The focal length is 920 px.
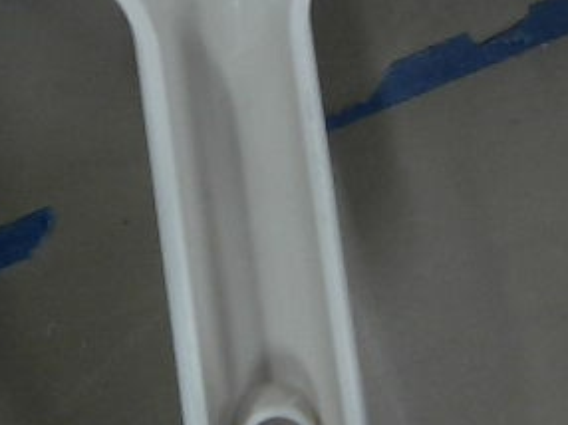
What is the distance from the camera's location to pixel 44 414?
236 mm

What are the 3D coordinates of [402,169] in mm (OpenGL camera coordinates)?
(29, 11, -228)

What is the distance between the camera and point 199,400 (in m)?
0.155

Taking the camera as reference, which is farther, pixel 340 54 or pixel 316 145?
pixel 340 54

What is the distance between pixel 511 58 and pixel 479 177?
0.030 meters

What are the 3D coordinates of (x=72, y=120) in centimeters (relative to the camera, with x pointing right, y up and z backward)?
(-5.0, 2.2, -21.7)

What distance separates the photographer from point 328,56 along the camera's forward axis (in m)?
0.219

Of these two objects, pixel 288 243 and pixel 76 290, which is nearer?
pixel 288 243

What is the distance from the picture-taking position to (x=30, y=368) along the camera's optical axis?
0.233m

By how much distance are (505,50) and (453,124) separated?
21 millimetres

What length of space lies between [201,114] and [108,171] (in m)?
0.073

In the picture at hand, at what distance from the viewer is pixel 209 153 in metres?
0.155

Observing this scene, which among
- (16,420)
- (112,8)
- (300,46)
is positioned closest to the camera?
(300,46)

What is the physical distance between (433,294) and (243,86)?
0.103 meters

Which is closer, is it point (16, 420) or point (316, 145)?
point (316, 145)

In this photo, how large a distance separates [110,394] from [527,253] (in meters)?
0.112

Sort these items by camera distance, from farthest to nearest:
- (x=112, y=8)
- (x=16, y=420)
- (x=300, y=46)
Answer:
(x=16, y=420) → (x=112, y=8) → (x=300, y=46)

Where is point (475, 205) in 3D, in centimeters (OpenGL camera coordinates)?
(4.8, 0.2, -23.2)

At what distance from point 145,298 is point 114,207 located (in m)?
0.025

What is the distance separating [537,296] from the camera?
240mm

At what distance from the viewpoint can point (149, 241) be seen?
227mm

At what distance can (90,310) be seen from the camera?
23.0cm

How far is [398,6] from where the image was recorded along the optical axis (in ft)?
0.713
